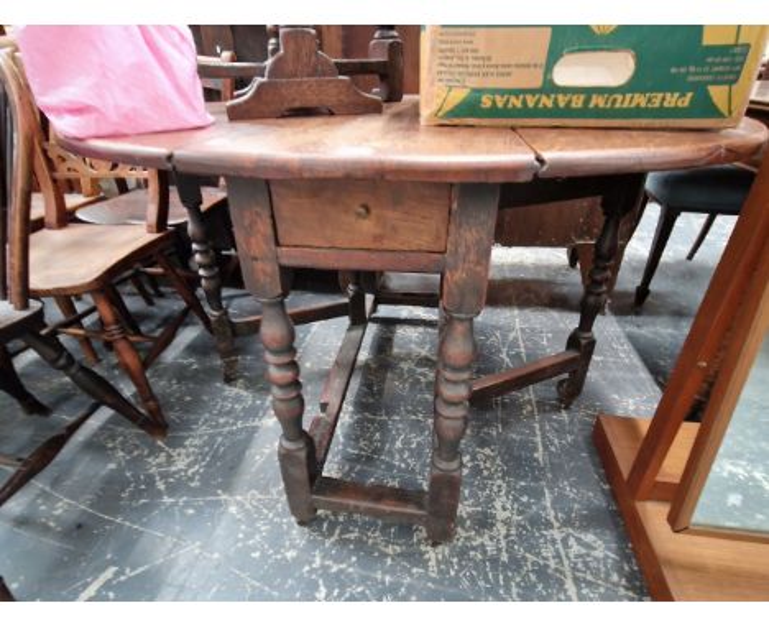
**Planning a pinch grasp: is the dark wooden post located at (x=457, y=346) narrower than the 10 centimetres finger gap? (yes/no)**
yes

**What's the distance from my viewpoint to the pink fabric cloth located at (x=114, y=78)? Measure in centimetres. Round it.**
93 centimetres

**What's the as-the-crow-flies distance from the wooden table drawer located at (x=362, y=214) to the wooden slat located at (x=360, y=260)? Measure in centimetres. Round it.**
9 centimetres

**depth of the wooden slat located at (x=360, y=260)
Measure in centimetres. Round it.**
93 centimetres

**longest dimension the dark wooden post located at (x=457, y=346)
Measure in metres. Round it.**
0.69 metres

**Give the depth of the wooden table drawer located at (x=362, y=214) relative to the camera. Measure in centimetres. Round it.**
88 centimetres

